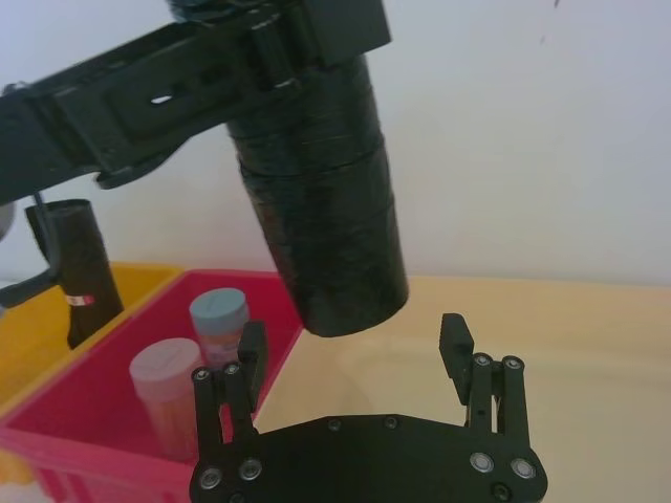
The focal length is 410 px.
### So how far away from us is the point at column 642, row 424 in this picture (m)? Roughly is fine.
0.32 m

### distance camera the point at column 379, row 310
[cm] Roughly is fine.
15 cm

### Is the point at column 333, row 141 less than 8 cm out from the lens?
no

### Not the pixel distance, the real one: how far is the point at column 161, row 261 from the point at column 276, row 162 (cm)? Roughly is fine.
46 cm

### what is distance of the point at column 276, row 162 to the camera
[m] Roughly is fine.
0.12 m

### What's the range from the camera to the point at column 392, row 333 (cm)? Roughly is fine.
42 cm

